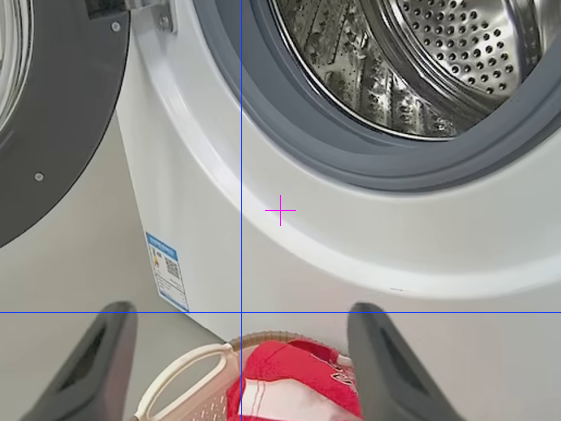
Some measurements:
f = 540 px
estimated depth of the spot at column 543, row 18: 646mm
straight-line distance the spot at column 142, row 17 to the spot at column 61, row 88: 107mm
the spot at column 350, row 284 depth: 463mm
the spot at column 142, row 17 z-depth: 518mm
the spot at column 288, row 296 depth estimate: 534mm
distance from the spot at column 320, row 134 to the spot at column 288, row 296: 166mm
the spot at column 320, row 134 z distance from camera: 465mm
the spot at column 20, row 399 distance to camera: 643mm
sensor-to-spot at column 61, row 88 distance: 472mm
